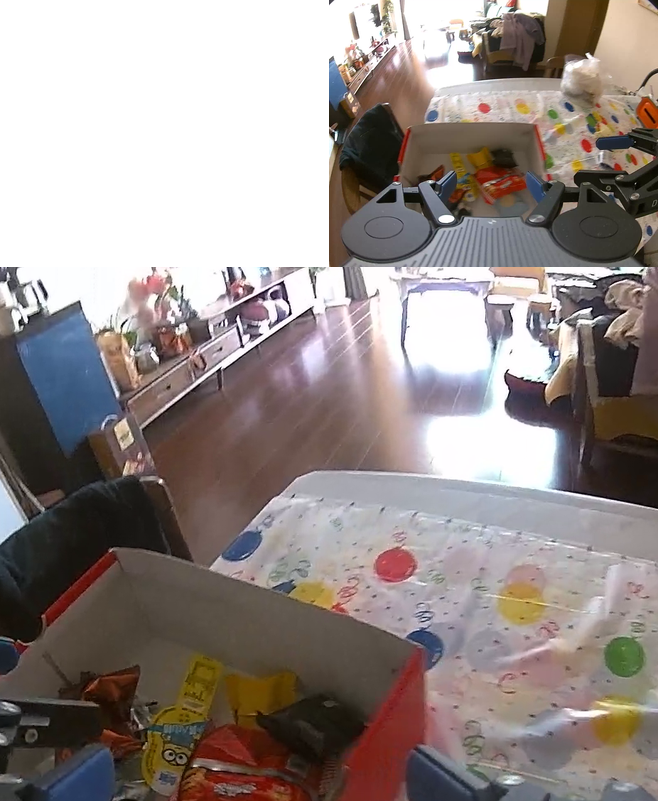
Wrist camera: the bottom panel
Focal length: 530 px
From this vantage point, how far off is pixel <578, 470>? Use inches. Roughly 78.4in from the viewpoint.
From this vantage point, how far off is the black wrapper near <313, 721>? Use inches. Roughly 13.1in from the viewpoint.
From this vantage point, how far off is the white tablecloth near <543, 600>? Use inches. Roughly 17.8in from the viewpoint.
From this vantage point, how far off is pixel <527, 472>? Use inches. Roughly 80.5in from the viewpoint.
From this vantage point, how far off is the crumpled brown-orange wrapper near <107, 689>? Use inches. Roughly 13.8in from the viewpoint.
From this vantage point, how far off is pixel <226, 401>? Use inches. Roughly 119.7in from the viewpoint.
